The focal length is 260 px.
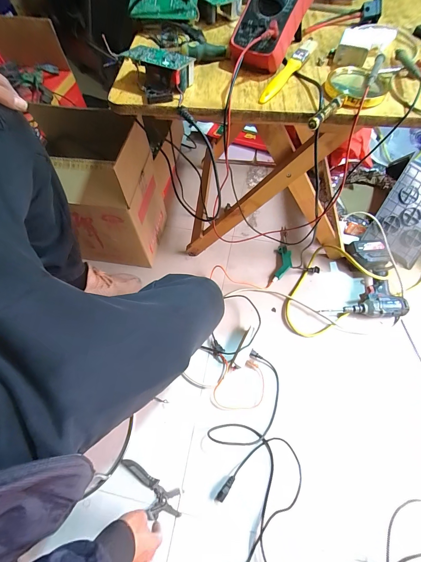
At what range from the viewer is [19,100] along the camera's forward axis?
0.420m

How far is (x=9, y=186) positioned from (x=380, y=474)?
96.8cm

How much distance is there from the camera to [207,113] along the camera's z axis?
0.398 metres

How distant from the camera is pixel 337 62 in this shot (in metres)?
0.435

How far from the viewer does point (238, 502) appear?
0.601m

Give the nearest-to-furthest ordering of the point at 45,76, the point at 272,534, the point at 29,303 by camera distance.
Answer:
the point at 29,303 < the point at 272,534 < the point at 45,76

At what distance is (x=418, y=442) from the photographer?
669 millimetres

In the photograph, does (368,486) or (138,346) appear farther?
(368,486)

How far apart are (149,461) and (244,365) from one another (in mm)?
330

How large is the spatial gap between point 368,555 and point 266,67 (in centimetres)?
96.2

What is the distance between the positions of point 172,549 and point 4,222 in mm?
719

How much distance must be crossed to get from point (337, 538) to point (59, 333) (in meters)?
0.721

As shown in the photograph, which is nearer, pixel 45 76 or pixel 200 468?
pixel 200 468

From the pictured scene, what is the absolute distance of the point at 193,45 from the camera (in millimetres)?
438

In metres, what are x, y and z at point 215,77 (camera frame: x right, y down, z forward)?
(0.008, -0.331, 0.432)

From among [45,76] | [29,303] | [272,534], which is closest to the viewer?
[29,303]

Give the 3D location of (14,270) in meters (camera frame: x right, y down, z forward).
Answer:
(-0.260, -0.014, 0.351)

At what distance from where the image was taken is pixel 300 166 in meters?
0.565

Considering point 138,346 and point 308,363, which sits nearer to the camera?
point 138,346

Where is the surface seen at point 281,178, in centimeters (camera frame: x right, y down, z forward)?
(16.0, -23.3, 59.9)

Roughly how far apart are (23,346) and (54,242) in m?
0.357

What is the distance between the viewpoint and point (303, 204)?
713 mm

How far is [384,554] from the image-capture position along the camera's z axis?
1.841ft
